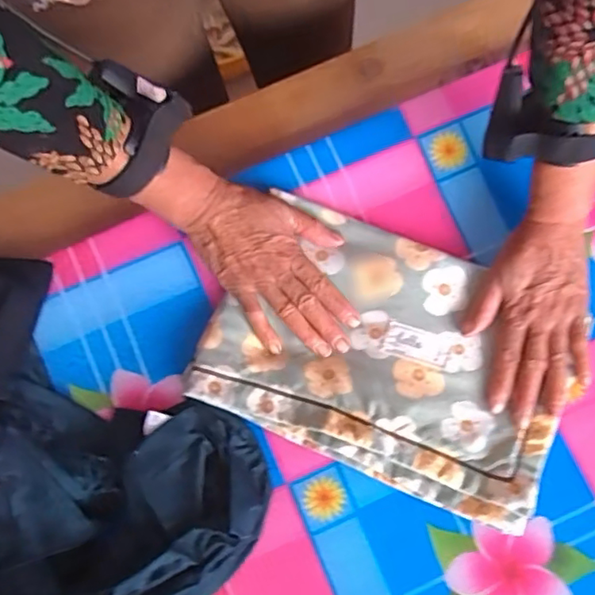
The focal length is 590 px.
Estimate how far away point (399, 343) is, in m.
0.509
